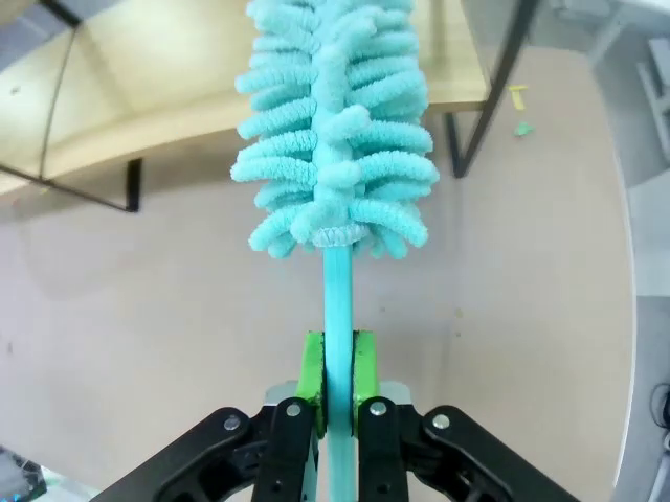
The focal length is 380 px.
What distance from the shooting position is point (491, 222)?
373 mm

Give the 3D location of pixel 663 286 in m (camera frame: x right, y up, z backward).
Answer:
(0.992, -0.085, -0.832)

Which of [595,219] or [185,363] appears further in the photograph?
[185,363]

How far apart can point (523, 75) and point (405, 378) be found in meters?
0.37

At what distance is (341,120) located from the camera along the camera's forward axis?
10.6cm

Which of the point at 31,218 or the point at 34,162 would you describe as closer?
the point at 34,162

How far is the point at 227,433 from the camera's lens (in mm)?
92

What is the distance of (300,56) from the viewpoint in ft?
0.38

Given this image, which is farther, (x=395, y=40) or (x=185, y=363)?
(x=185, y=363)

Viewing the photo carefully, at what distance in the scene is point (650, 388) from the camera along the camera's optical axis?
0.98 metres

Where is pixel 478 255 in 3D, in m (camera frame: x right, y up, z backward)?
(0.149, 0.002, -0.373)

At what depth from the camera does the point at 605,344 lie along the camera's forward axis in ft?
1.12

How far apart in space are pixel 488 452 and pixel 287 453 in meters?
0.05

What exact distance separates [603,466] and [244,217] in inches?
21.03

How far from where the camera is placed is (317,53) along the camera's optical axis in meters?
0.11

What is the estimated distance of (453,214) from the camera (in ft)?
1.25

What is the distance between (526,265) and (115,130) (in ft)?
1.37
